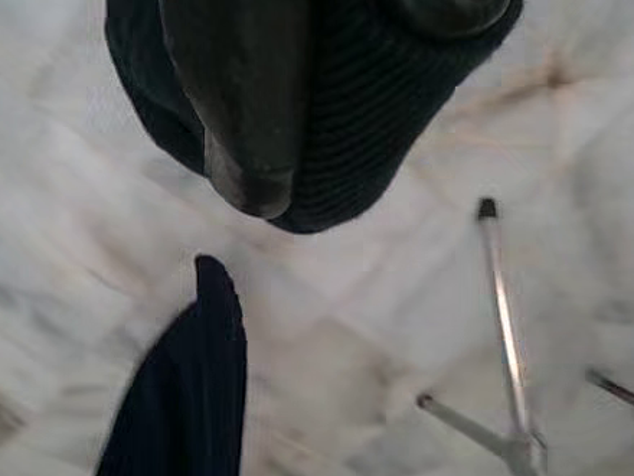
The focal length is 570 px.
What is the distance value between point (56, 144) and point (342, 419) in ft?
2.45

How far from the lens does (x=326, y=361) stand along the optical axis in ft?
3.45

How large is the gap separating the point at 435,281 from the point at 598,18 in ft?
1.44

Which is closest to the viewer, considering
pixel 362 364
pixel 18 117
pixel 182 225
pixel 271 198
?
pixel 271 198

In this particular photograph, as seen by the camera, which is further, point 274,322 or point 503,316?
point 274,322

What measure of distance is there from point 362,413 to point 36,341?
62.9 cm

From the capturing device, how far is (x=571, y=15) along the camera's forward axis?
766mm

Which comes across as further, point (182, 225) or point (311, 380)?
point (311, 380)

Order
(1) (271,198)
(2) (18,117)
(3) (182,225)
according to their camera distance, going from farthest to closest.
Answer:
(3) (182,225), (2) (18,117), (1) (271,198)

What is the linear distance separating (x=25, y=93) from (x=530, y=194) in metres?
0.74

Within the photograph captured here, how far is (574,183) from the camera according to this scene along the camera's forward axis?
35.76 inches

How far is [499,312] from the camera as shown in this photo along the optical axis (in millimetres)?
854

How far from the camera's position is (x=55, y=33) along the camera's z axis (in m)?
0.69

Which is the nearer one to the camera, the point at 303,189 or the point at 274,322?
the point at 303,189

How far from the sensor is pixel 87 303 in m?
0.91

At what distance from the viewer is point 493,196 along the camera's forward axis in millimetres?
900

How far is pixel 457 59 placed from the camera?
0.225 feet

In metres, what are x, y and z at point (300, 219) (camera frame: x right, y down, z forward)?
(-0.003, -0.003, 0.096)

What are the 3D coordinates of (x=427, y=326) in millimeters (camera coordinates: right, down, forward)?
(194, 157, 1029)

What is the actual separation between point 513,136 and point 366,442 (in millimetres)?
697

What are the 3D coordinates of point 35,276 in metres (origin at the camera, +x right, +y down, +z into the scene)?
(-0.444, 0.060, 0.873)

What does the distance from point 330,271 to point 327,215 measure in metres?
0.85

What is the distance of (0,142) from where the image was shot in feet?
2.47
